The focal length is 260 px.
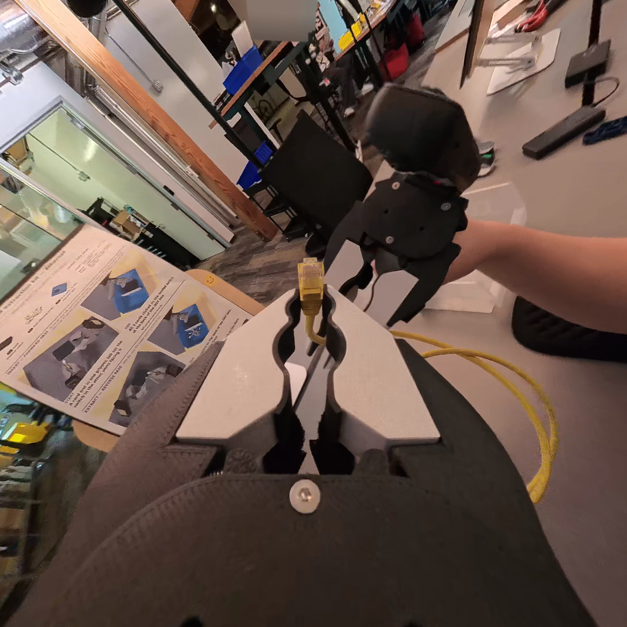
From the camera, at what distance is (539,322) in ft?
1.244

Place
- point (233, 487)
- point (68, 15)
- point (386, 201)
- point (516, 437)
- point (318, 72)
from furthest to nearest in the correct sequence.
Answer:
point (318, 72)
point (68, 15)
point (516, 437)
point (386, 201)
point (233, 487)

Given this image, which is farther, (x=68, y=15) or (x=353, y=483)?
(x=68, y=15)

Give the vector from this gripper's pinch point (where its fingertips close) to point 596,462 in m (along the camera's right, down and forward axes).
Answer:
(0.311, 0.178, 0.136)

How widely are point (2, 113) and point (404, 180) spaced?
443.1 cm

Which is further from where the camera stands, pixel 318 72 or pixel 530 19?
pixel 318 72

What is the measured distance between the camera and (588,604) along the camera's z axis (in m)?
0.245

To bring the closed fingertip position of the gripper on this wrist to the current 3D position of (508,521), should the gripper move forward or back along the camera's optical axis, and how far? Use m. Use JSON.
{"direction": "back", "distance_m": 0.103}

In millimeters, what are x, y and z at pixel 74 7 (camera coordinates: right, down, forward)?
(-1157, -1482, 1275)

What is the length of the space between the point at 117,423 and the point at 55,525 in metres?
3.779

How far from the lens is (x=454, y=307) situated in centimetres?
48.3

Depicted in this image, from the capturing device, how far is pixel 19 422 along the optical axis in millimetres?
4157

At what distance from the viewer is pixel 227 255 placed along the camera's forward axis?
13.853 ft

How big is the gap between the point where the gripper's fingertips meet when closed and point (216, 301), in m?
0.413

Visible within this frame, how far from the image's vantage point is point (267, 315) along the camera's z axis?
0.109m

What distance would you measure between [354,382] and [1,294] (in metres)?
7.039

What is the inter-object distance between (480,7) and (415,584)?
110.6cm

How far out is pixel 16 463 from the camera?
12.327 feet

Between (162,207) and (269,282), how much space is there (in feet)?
8.452

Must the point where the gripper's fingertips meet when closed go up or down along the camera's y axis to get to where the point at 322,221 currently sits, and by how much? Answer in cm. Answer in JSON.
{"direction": "up", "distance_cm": 35.0}

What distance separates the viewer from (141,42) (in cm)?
395.0

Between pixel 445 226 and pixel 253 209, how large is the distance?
10.689ft

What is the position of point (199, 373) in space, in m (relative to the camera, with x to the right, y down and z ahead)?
(-0.036, 0.019, 0.082)

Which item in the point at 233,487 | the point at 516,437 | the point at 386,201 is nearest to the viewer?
the point at 233,487

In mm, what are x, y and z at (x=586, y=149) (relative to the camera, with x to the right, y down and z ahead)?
(551, -331, 530)

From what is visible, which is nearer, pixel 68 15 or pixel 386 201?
pixel 386 201

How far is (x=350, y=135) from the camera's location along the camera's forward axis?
11.915 feet
